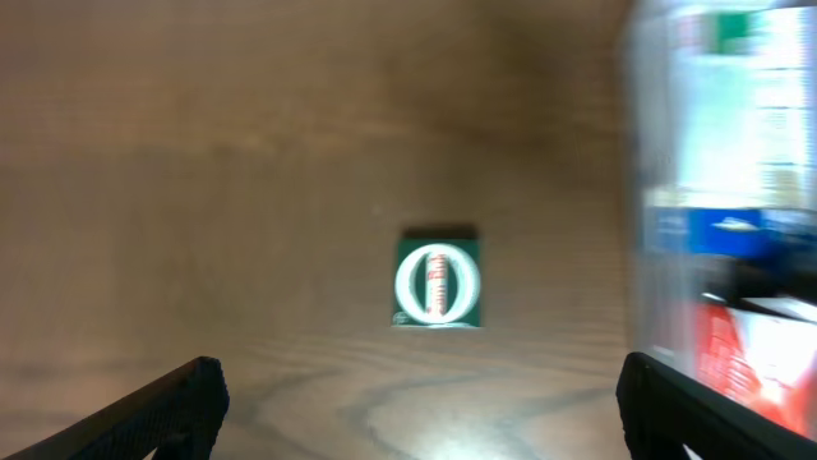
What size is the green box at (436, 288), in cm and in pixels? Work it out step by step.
Physical span ≈ 6.1 cm
Edges: (436, 326), (437, 239)
Apparent span = √((437 − 436)² + (326 − 239)²) = 87 px
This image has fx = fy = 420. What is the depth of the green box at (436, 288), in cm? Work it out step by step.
Depth = focal length × physical span ÷ apparent span = 420 × 6.1 ÷ 87 = 29.4 cm
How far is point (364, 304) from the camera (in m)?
0.325
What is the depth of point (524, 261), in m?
0.312
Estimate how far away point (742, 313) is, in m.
0.255
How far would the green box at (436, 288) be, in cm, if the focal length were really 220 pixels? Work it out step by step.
Depth = focal length × physical span ÷ apparent span = 220 × 6.1 ÷ 87 = 15.4 cm
